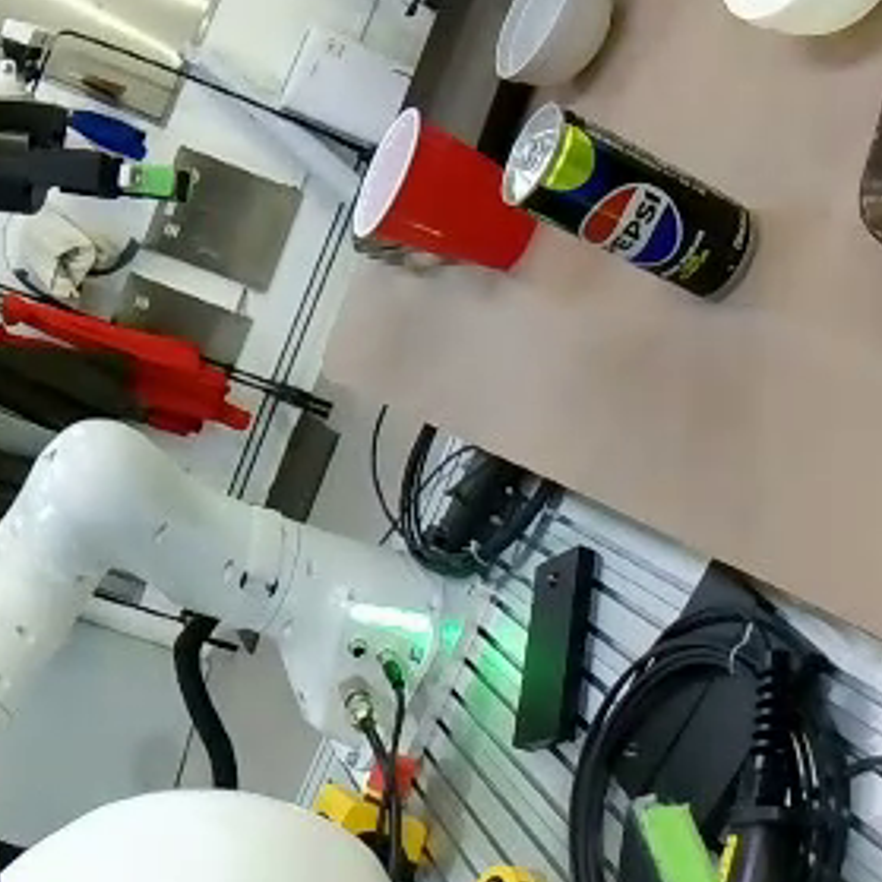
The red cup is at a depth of 754 mm.
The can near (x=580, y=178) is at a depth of 476 mm.
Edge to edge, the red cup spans 81 mm.
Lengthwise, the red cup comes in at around 128 mm.
